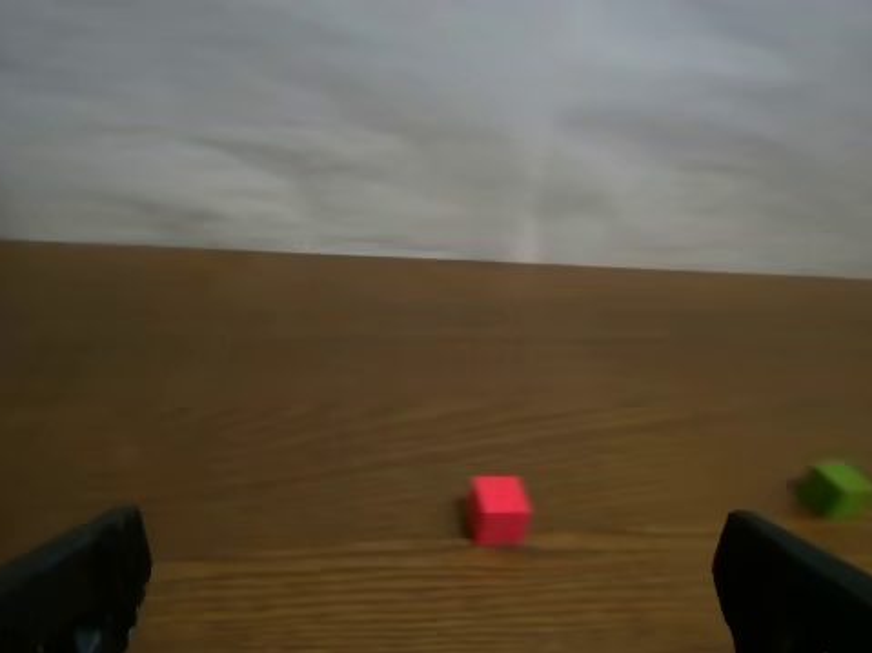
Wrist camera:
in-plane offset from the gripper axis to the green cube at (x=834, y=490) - right by 9.6 inches; down by 7.1 inches
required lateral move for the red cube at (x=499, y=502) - right
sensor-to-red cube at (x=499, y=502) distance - 12.4 inches
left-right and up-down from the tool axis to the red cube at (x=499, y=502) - right by 1.2 inches; down by 5.9 inches
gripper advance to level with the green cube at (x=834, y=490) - 9.0 inches
